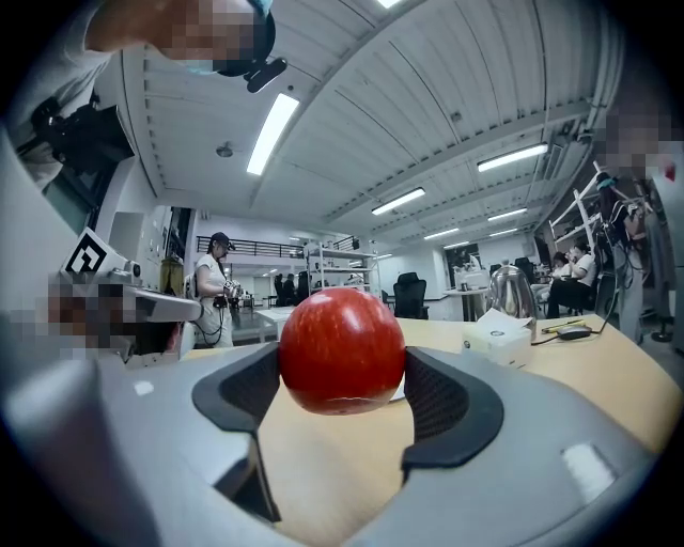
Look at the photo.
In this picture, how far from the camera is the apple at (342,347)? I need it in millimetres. 63 millimetres.
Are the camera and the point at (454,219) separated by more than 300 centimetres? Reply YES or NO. YES.
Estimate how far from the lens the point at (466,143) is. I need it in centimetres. 163.4 centimetres.
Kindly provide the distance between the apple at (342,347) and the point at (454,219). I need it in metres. 5.636 metres.
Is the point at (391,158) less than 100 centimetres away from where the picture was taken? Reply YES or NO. NO.
